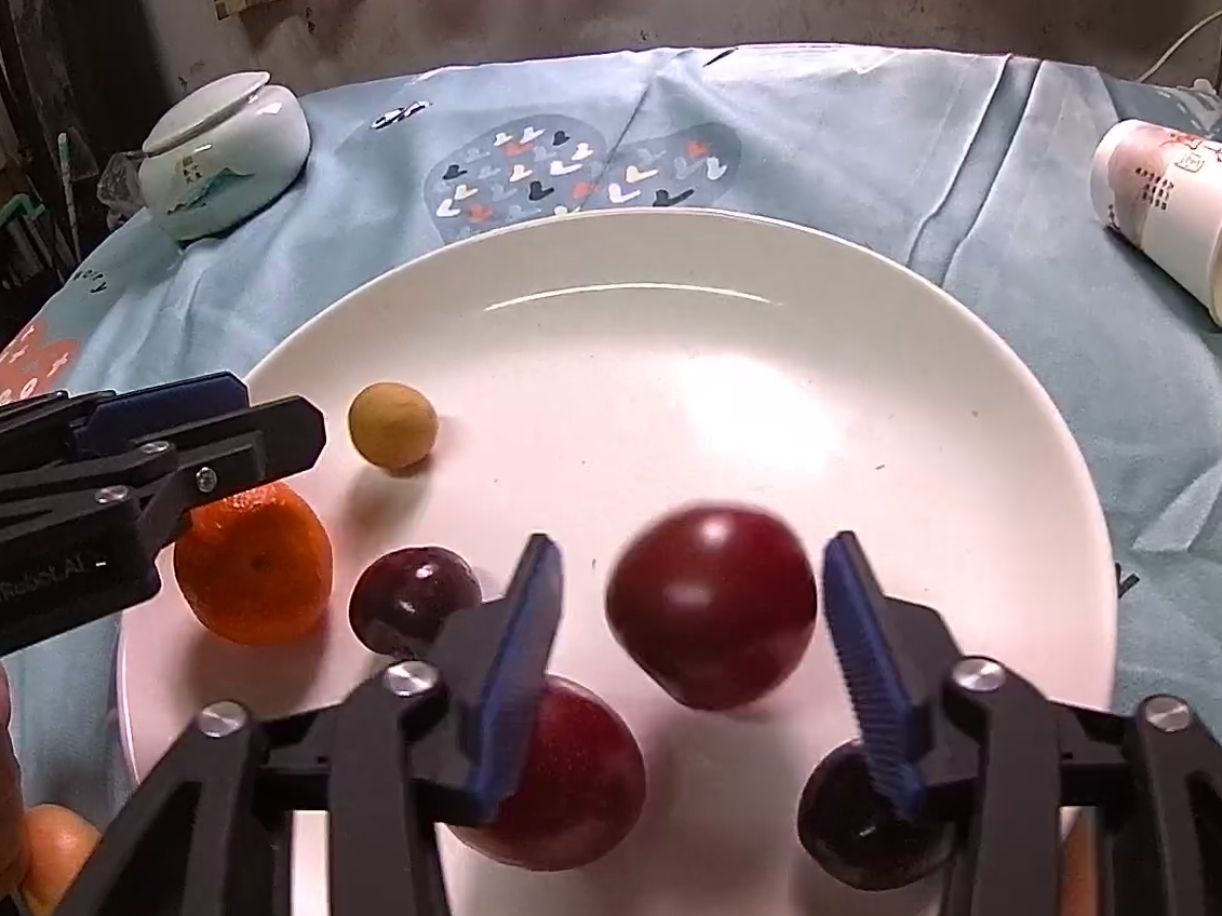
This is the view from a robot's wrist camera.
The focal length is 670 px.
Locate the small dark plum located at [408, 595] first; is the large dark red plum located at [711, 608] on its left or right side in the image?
right
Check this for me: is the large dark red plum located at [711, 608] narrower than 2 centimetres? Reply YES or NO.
NO
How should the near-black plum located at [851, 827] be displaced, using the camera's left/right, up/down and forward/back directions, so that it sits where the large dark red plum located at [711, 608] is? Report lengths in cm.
left 2.4 centimetres, then up 4.1 centimetres, then forward 0.8 centimetres
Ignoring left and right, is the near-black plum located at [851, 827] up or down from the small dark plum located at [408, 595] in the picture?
down
